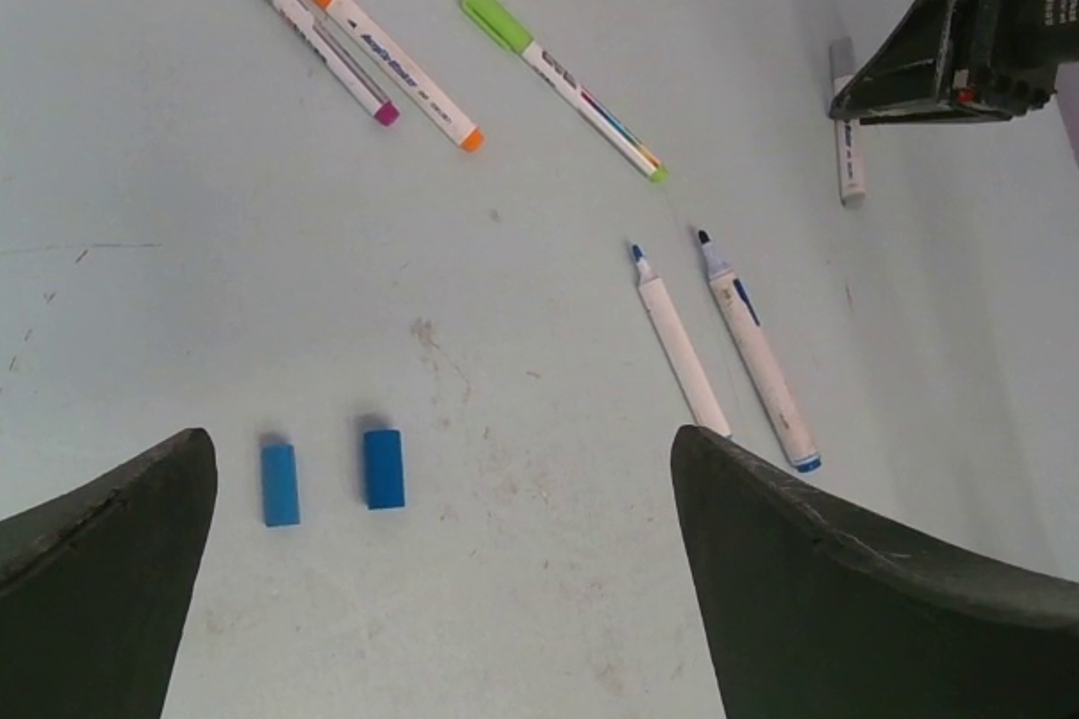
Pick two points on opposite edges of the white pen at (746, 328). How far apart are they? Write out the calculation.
Physical size: about 14.1 cm
Opposite edges: (701, 230), (811, 470)
Size in pixels = sqrt((811 - 701)^2 + (470 - 230)^2) = 264 px
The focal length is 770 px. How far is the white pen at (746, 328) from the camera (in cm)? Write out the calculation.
Depth = focal length * physical size / size in pixels = 770 * 14.1 / 264 = 41.1 cm
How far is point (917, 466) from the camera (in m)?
0.452
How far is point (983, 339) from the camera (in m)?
0.508
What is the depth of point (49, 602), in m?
0.087
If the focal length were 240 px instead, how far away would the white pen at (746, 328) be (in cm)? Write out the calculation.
Depth = focal length * physical size / size in pixels = 240 * 14.1 / 264 = 12.8 cm
